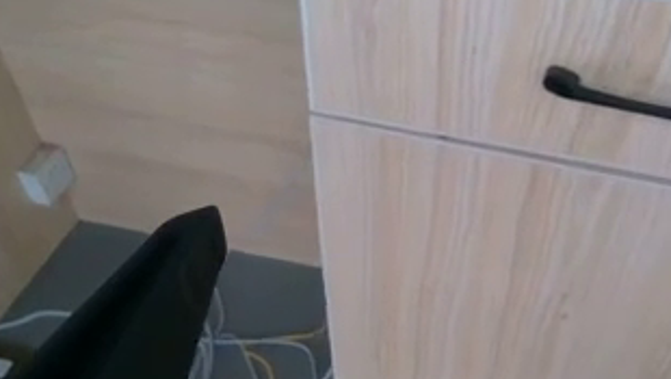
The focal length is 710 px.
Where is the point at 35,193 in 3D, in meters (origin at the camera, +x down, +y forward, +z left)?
(0.012, 1.330, 0.504)

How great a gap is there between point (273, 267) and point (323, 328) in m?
0.172

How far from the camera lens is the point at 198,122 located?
1.206 m

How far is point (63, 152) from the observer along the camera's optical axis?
1.357m

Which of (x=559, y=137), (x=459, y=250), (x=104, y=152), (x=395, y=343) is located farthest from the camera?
(x=104, y=152)

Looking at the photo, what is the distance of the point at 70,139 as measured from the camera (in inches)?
52.50

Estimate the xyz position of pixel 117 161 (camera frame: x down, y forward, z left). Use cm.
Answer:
(-4.6, 133.7, 37.0)

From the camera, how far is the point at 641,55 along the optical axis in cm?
38.7

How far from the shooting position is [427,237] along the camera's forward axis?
0.546 meters

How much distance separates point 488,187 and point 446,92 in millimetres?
80

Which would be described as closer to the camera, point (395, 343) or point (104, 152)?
point (395, 343)

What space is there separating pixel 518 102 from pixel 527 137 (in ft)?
0.089

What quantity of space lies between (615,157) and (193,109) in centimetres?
85.6

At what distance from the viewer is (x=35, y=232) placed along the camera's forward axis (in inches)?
54.41

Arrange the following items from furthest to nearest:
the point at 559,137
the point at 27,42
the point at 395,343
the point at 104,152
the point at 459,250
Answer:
the point at 104,152 > the point at 27,42 > the point at 395,343 > the point at 459,250 > the point at 559,137

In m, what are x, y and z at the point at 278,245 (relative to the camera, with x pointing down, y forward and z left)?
(0.105, 1.351, 0.099)

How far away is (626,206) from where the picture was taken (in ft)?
1.510

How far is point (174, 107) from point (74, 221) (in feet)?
1.380

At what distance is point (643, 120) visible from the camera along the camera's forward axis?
0.413 m

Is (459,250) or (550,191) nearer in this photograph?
(550,191)

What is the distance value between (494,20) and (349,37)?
0.300 feet

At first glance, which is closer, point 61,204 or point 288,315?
point 288,315

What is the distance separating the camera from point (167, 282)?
113 mm
